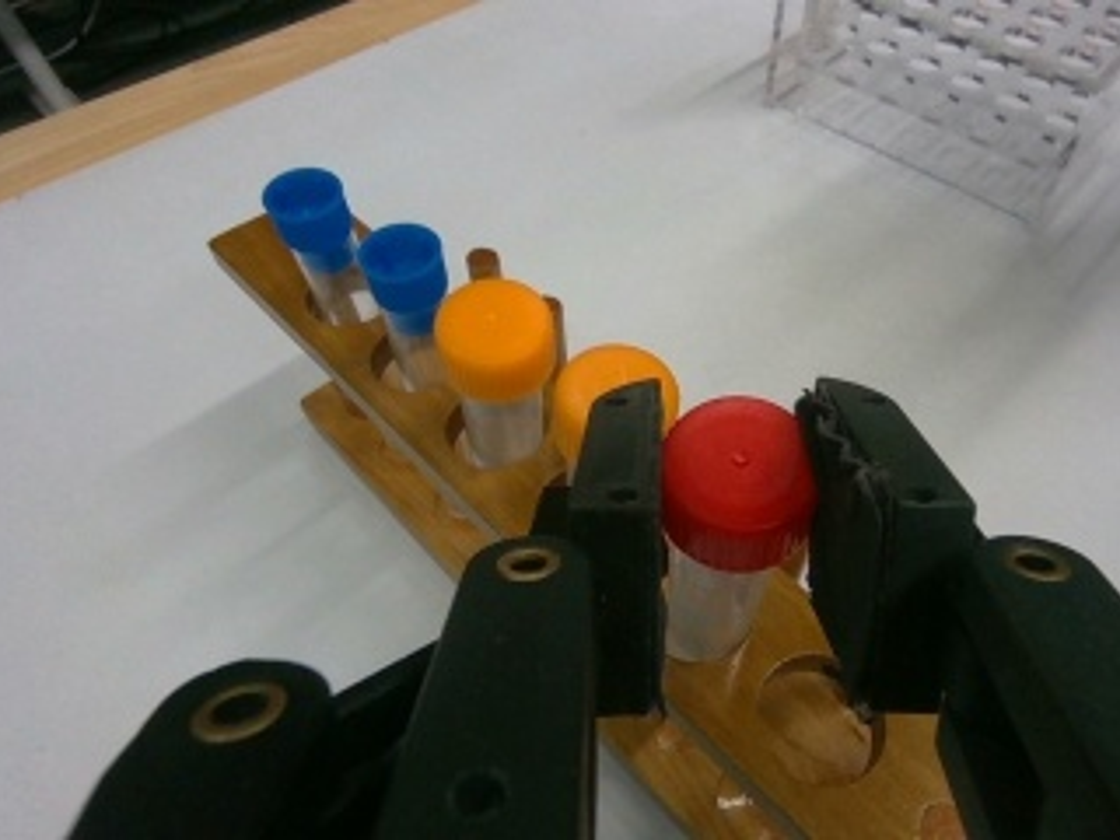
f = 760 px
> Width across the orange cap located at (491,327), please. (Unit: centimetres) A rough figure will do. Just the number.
2
